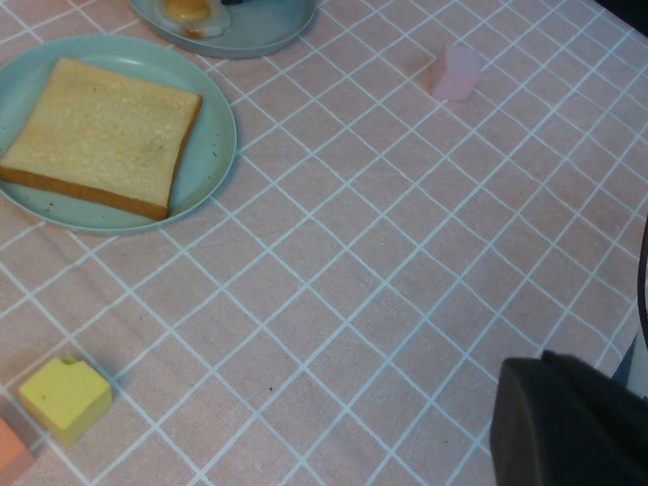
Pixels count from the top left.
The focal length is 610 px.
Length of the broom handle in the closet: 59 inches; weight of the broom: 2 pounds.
Distance of the spot at (x=598, y=262) from the lens? Answer in a sentence.
Answer: In camera coordinates, the spot at (x=598, y=262) has a depth of 591 mm.
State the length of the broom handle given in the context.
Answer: The broom handle is 59 inches long.
Tell me how far into the scene the yellow block at (x=65, y=399) sits, measured from the camera. Answer in a sentence.
Answer: From where the picture was taken, the yellow block at (x=65, y=399) is about 345 mm away.
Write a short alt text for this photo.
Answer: Plates of food and a few colorful blocks sit on a pink surface with a pale grid pattern.
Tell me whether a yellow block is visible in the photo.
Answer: Yes, there is a yellow block at the lower left.
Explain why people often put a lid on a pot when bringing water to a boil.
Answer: A lid traps heat and steam, so the water boils faster.
farther from camera: the mint-green plate at (x=214, y=144) than the single toast slice at (x=100, y=138)? Reply YES or NO.
Answer: YES
Please tell me the depth of the pink block at (x=455, y=73) as seen from the camera. Answer in a sentence.
Answer: In camera coordinates, the pink block at (x=455, y=73) has a depth of 631 mm.
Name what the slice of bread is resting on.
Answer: A mint-green plate
